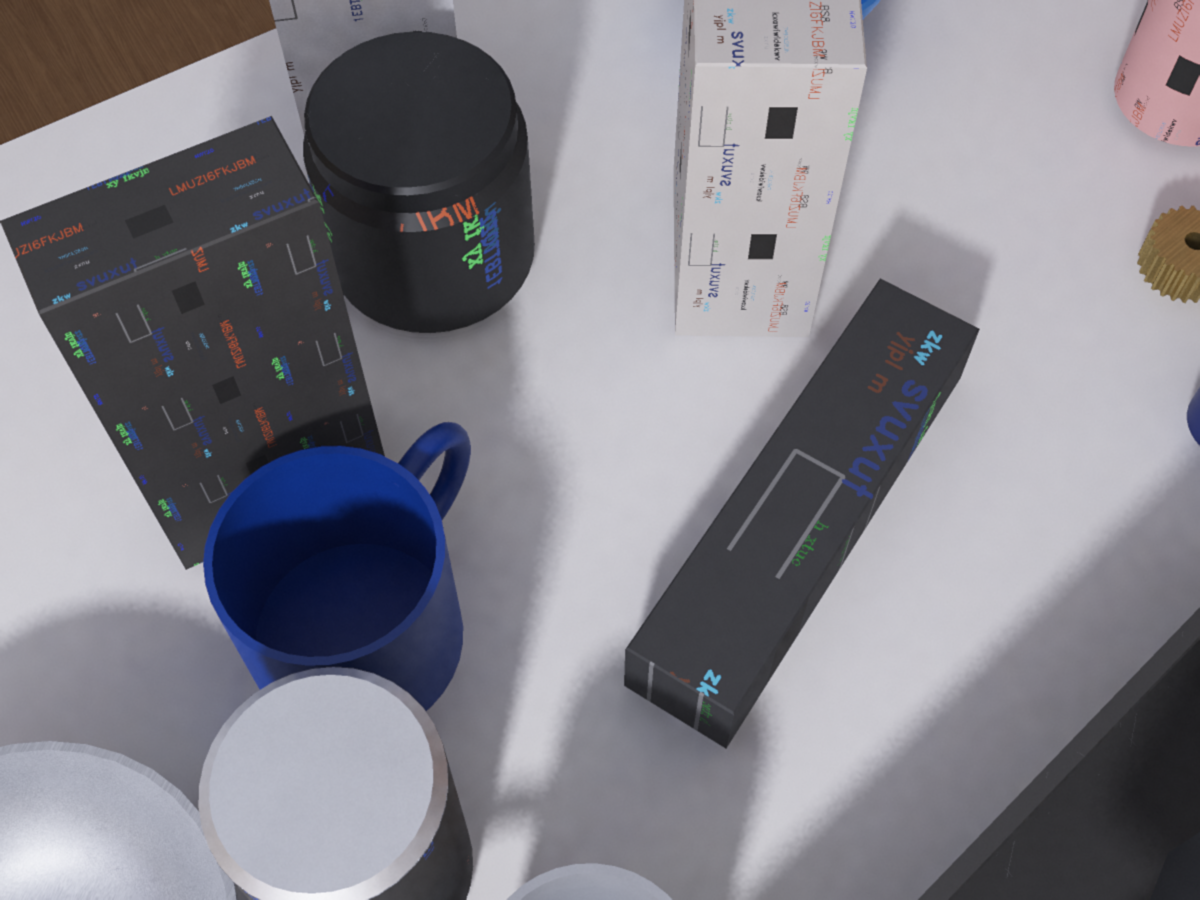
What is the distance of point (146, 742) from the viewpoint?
22.61 inches

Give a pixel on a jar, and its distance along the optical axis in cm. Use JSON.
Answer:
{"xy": [421, 180], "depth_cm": 57.9}

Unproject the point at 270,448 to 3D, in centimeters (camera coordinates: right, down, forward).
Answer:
(-12.1, -0.1, 56.6)

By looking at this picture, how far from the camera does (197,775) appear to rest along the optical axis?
0.568m

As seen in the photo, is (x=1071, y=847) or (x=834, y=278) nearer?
(x=1071, y=847)

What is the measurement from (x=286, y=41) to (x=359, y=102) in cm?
6.6

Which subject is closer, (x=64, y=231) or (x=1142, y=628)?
(x=64, y=231)

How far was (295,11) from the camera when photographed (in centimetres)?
62.6

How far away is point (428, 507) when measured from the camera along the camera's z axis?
53.3 cm

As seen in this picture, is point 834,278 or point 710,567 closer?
point 710,567

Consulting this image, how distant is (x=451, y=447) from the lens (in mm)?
571

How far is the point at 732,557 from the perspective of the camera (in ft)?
1.860

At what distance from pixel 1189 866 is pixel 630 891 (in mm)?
173

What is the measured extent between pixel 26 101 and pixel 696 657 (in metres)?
1.424

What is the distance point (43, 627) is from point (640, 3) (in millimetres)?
403

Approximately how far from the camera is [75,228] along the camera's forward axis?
1.518 feet

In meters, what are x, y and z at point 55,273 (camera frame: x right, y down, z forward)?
(-0.161, -0.052, 0.455)

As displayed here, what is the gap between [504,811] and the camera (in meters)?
0.562

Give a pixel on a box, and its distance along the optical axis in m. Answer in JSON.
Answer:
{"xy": [200, 320], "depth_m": 0.487}
